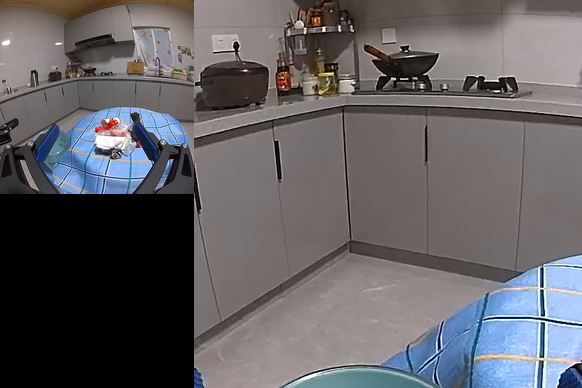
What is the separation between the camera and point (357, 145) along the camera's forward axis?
6.434 feet

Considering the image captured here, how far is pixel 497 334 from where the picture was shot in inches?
18.90

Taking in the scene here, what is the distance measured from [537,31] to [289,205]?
4.655 feet

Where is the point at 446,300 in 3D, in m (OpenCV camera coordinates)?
(0.235, 0.423, 1.708)

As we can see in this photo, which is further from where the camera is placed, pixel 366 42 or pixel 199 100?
pixel 366 42

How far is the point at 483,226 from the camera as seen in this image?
1.769 meters

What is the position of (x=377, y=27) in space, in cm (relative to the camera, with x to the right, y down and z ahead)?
(-5.6, -93.7, 234.1)

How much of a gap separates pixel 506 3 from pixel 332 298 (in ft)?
5.315

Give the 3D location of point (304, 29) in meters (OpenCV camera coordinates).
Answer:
(-0.445, -0.902, 2.235)

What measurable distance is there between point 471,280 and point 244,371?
1015 mm

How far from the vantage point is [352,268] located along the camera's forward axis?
199.0cm

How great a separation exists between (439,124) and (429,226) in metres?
0.446

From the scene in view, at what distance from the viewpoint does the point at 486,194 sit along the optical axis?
1.731 metres

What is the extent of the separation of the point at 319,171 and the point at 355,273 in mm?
481

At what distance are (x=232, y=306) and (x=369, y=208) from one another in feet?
2.612

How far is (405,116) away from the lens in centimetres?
180.5

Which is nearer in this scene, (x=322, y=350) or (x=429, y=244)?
(x=322, y=350)

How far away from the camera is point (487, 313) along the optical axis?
53.4 cm

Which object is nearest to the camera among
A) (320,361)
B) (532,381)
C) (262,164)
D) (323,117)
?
(532,381)

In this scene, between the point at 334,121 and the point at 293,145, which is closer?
the point at 293,145

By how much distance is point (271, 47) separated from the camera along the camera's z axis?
7.315ft

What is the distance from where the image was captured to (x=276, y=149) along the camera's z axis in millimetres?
1602

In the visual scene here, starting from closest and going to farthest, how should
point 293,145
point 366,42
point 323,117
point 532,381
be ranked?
point 532,381 → point 293,145 → point 323,117 → point 366,42
